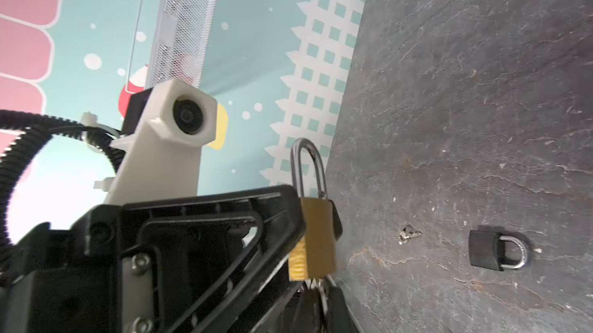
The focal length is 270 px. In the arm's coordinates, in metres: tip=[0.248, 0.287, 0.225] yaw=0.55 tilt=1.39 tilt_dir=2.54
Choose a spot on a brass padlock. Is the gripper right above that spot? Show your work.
Brass padlock: at (312, 256)
Where the gripper would land: (320, 308)
Offset right in the picture: about 0.017 m, ignoring height (the point only appears left of the landing spot because of the viewpoint)
Offset up in the picture: about 0.011 m
Picture right, in the arm's axes = (cos(yaw), sin(yaw)) = (cos(0.55), sin(0.55)) = (0.853, 0.523)
Picture up, in the arm's axes = (-sin(yaw), cos(yaw)) = (-0.523, 0.853)
Move = offset right * picture right + offset up * picture up = 0.017 * (0.853, 0.523) + 0.011 * (-0.523, 0.853) = (0.009, 0.018) m
Goal = tip + move = (0.248, 0.287) + (0.009, 0.018) = (0.257, 0.305) m
Distance to move = sqrt(0.009^2 + 0.018^2) = 0.02012 m
Lined up (within 0.02 m)? 0.02012 >= 0.02, so no
